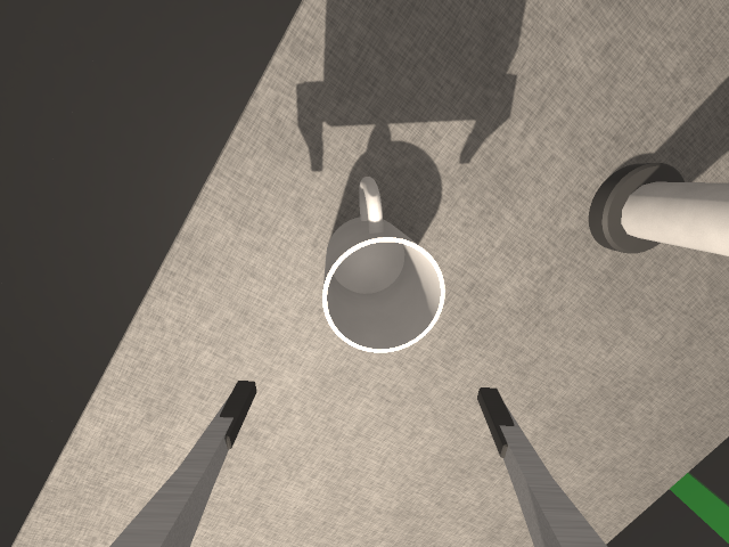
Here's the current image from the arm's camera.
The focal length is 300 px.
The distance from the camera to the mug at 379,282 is 31 centimetres.
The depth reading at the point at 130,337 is 31 centimetres.
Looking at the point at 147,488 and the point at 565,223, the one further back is the point at 147,488.
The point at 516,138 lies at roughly 29 centimetres from the camera.
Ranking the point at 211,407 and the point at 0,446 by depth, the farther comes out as the point at 0,446.
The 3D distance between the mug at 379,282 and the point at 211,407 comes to 24 centimetres.
